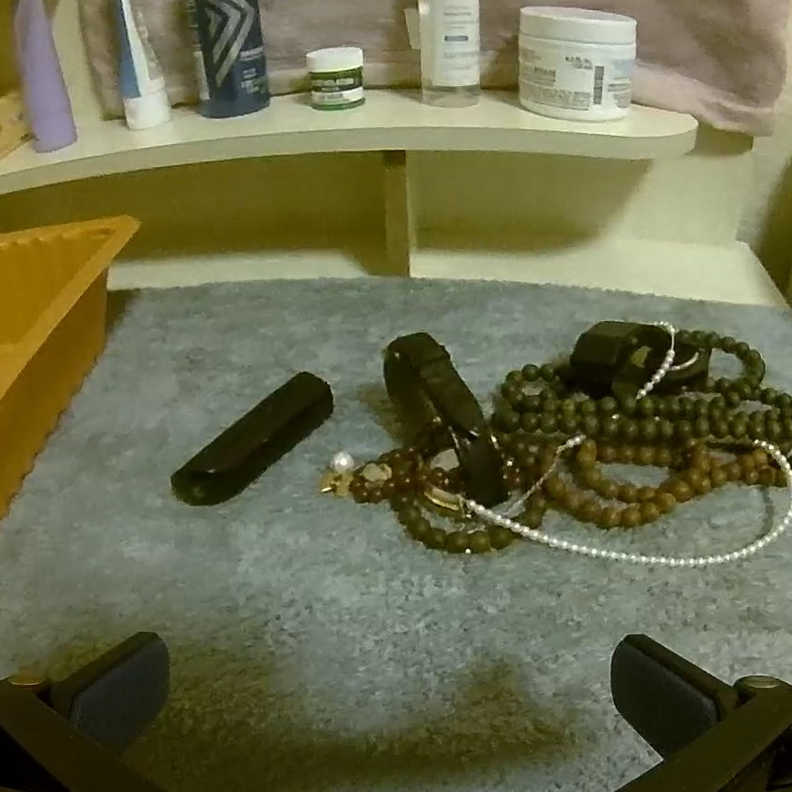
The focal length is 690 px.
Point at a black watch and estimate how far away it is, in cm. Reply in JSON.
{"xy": [621, 356], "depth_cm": 26.9}
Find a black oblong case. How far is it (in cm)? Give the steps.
Pixel: (250, 438)
Edges: (182, 502), (327, 383)
Span in the image = √((327 − 182)² + (502 − 383)²) = 188 px
Physical span ≈ 7.8 cm
Distance = focal length × physical span ÷ span in the image = 690 × 7.8 ÷ 188 = 28.6 cm
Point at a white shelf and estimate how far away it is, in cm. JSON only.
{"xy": [301, 136], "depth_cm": 31.9}
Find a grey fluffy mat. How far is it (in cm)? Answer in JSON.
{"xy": [301, 576], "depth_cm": 24.1}
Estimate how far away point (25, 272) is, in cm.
33.9
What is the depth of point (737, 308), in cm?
34.8
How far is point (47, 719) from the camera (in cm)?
7.4
